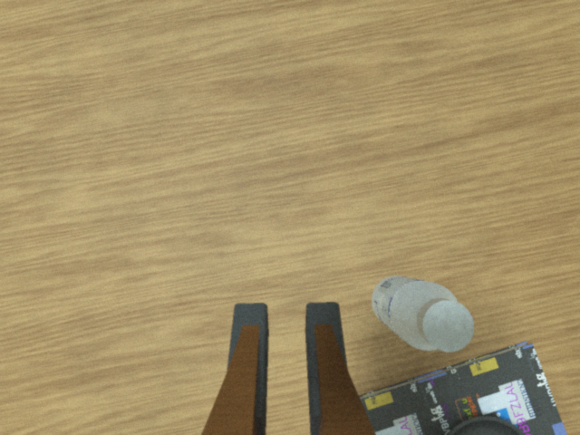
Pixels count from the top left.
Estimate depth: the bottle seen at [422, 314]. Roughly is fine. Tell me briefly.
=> The bottle seen at [422, 314] lies at roughly 243 millimeters from the camera.
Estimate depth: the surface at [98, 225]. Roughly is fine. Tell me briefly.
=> The surface at [98, 225] lies at roughly 385 millimeters from the camera.
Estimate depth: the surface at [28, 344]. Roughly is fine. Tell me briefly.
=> The surface at [28, 344] lies at roughly 376 millimeters from the camera.
